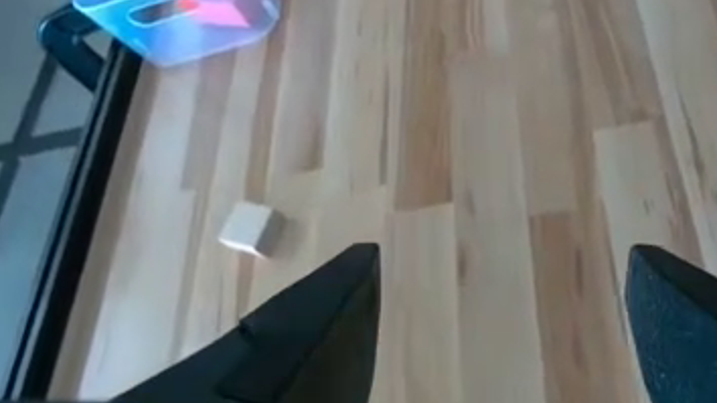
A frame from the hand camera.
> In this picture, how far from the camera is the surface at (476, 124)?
415 millimeters
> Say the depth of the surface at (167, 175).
514 millimeters
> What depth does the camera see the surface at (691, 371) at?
80 millimeters
